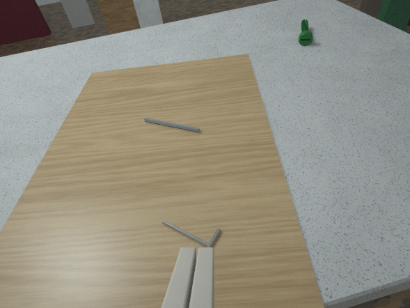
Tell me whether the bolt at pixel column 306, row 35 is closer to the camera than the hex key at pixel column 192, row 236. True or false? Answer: false
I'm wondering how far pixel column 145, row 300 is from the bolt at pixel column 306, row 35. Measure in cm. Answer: Looks like 44.3 centimeters.
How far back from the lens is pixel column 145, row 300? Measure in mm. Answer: Looks like 197 millimeters.
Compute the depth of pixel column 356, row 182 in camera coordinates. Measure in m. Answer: About 0.249 meters.
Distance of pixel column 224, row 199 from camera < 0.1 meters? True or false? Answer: false
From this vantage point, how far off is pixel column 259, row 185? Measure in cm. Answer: It's about 25.8 centimeters away.
